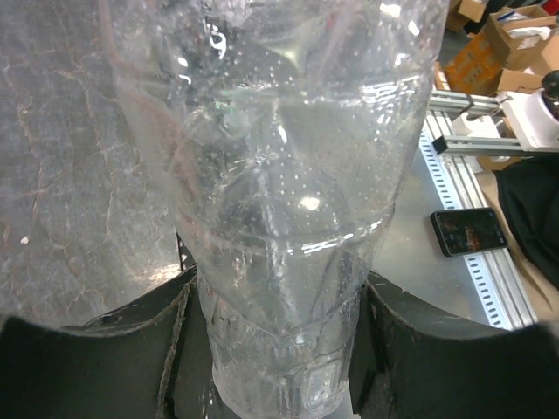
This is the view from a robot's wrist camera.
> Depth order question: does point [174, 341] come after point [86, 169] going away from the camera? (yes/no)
No
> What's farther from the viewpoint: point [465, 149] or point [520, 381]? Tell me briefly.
Of point [465, 149] and point [520, 381], the more remote from the camera is point [465, 149].
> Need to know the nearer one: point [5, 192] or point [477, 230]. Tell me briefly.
Measured from the camera, the closer of point [5, 192] and point [477, 230] is point [5, 192].
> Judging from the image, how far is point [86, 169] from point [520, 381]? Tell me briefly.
Taking depth into account, point [86, 169] and point [520, 381] are 44.4 centimeters apart.
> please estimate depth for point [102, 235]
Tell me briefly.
The camera sees point [102, 235] at a depth of 37.7 centimeters.
